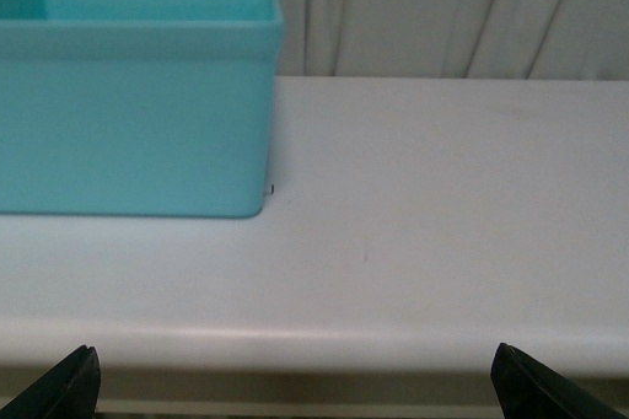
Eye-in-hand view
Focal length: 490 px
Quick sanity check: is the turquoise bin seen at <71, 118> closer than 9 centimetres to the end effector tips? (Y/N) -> N
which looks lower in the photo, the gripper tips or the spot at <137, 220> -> the gripper tips
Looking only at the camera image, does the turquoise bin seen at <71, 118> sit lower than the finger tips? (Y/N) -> N
